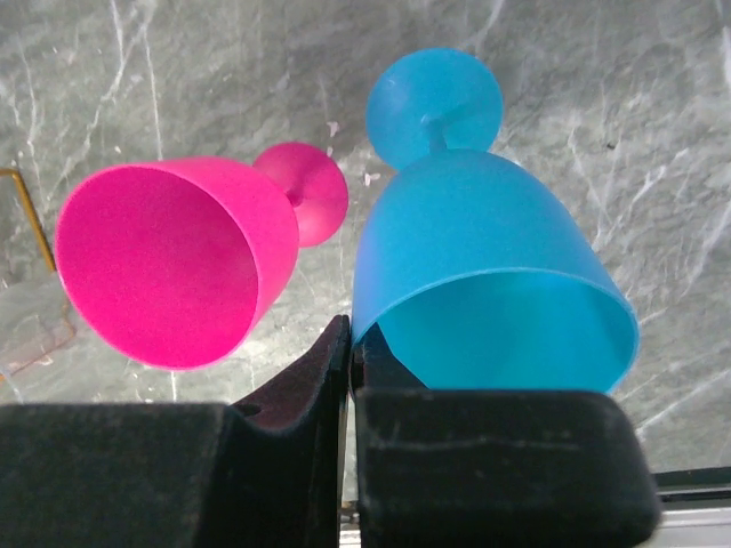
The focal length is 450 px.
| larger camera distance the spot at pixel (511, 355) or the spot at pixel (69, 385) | the spot at pixel (69, 385) |
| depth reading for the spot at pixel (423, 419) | 1.3 inches |
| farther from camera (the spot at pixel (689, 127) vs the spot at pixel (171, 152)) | the spot at pixel (171, 152) |
